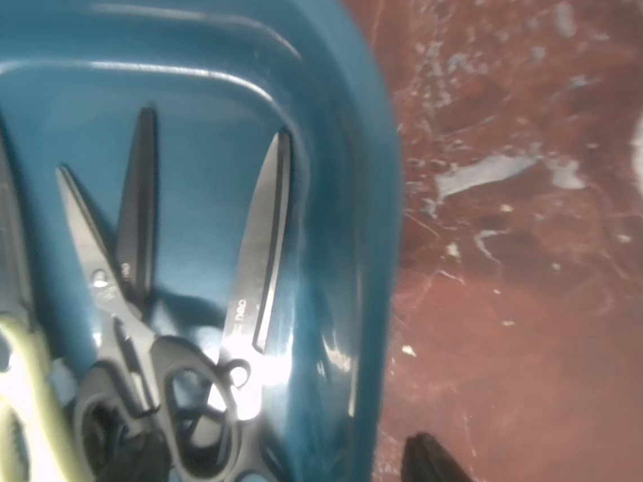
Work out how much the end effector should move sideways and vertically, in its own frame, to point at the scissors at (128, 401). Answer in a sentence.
It's 5.5 centimeters left and 2.2 centimeters down.
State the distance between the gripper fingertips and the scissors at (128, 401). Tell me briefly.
6.8 centimeters from the fingertips.
